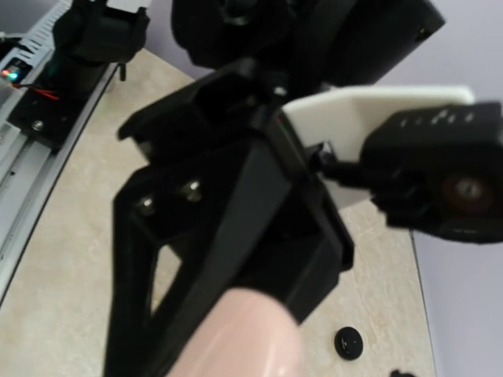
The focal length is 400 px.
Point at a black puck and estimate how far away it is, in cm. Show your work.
Pixel: (348, 341)
Endpoints: (348, 327), (348, 360)
Size in the image = 360 − 327 = 33 px
True size ≈ 4.7 cm
Distance = focal length × true size / size in the image = 400 × 4.7 / 33 = 57.0 cm
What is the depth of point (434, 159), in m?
0.101
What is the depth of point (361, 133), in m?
0.139
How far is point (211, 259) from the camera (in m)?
0.104
